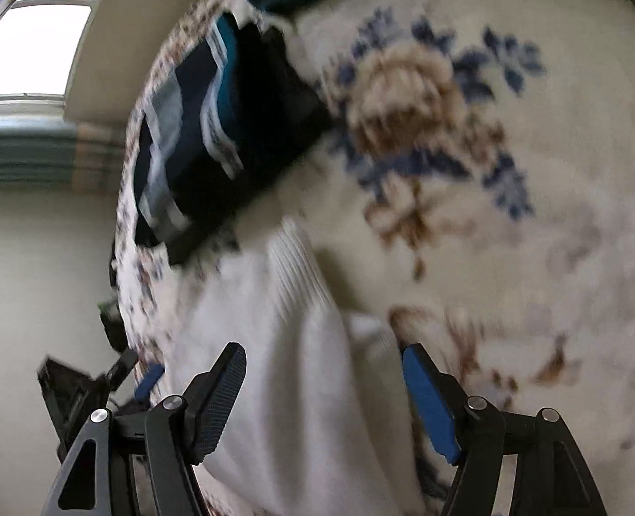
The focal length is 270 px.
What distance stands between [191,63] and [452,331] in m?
0.403

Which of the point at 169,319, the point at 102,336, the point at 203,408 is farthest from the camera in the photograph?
the point at 102,336

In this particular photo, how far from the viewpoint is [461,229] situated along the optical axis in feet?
0.514

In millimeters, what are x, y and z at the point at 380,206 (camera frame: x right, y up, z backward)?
(46, 38, -197)

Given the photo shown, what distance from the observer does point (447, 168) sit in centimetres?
16.3

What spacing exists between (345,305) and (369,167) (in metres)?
0.109

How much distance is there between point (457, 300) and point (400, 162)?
0.104 meters

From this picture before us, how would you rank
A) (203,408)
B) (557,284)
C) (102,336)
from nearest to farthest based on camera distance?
(203,408)
(557,284)
(102,336)

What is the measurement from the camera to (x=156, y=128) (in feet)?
1.039

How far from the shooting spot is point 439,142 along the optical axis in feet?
0.542

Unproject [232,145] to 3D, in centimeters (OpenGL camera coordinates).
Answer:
(-7.5, 9.9, -22.3)

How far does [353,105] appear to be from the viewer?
0.700 feet

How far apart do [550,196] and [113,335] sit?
6.499 feet

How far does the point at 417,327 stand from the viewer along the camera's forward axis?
6.86 inches

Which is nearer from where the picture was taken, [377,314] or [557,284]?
[557,284]

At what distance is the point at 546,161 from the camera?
4.59 inches

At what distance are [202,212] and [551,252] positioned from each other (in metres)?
0.317

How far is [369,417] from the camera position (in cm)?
16.1

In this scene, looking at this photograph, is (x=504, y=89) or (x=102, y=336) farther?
(x=102, y=336)

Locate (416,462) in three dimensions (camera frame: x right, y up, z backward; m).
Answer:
(0.076, -0.156, -0.161)

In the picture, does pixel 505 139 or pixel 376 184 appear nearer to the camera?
pixel 505 139

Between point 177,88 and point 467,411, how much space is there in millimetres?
418

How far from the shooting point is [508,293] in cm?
13.4
